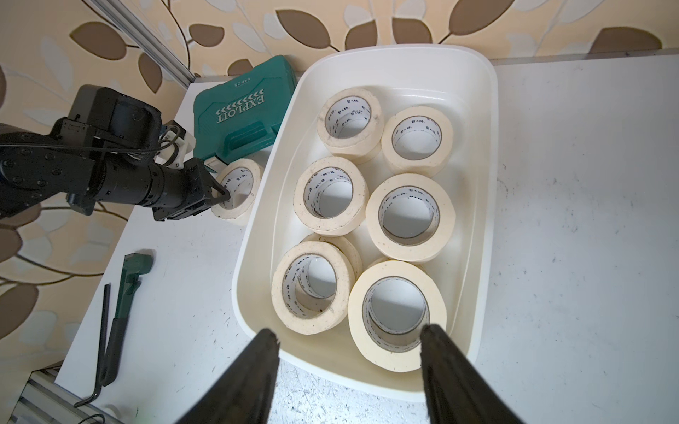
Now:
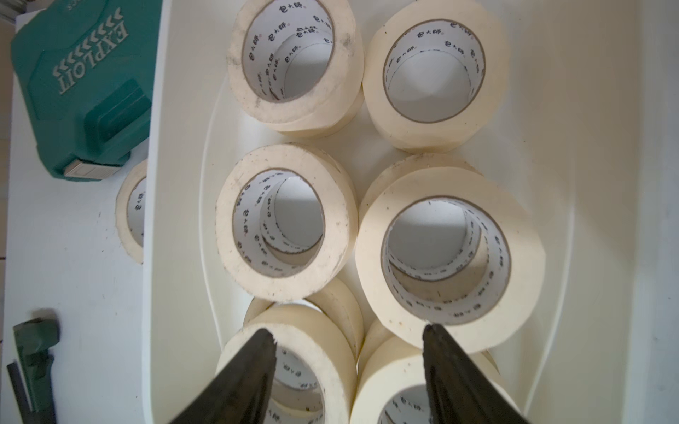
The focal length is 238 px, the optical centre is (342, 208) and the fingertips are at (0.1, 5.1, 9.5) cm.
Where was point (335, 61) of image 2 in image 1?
[369, 125]
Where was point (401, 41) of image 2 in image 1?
[403, 123]
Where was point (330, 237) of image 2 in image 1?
[354, 200]
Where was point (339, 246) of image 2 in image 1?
[358, 205]
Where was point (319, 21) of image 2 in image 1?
[364, 108]
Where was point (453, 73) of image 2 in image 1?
[429, 142]
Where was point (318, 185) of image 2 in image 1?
[353, 176]
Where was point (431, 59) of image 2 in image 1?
[419, 134]
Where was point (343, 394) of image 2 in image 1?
[348, 282]
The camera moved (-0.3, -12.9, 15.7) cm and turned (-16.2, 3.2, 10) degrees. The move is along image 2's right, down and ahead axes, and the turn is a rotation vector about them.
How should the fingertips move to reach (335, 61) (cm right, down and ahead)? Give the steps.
In image 1: (369, 125)
Lens distortion: small, but non-square pixels can throw off triangulation
Depth: about 18.1 cm
Right of the camera: about -0.5 cm
Down from the camera: about -10.4 cm
From the fingertips = (right, down, depth) - fingertips = (-0.5, -10.4, 18.1) - (0.1, 5.1, 9.5) = (-0.6, -15.5, 8.6) cm
Would closing now pinch that exact spot? no
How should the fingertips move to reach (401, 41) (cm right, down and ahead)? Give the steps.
In image 1: (403, 123)
Lens distortion: small
Corrected for the turn = (403, 123) rotated by (16.2, -3.2, -10) degrees = (373, 28)
Parallax in x = 373 - 401 = -28 px
Pixels from centre = 373 - 342 = 31 px
Depth = (focal length * move right - pixels from centre * move ahead) / parallax = (238 * (-0.3) - 31 * 15.7) / (-28) = (-71.4 - 486.7) / (-28) = -558.1 / (-28) = 19.9 cm
Right of the camera: about 5.0 cm
Down from the camera: about -13.0 cm
From the fingertips = (right, down, depth) - fingertips = (5.0, -13.0, 19.9) - (0.1, 5.1, 9.5) = (4.9, -18.1, 10.4) cm
Would closing now pinch that exact spot? no
